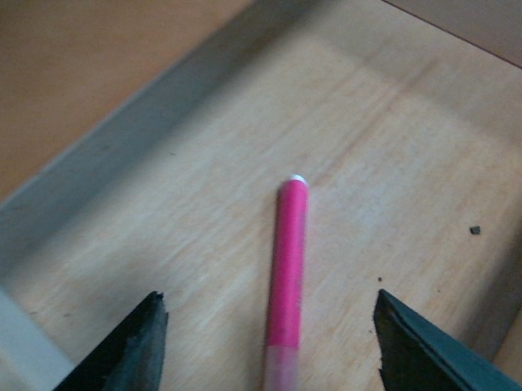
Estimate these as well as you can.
1. Left or right: which way must the jaws travel to line up with the pink marker? Tell me briefly.
Right, judging by the image.
2. Estimate depth: the pink marker. (in metres) A rough figure will do. Tell me briefly.
Maybe 0.19 meters.
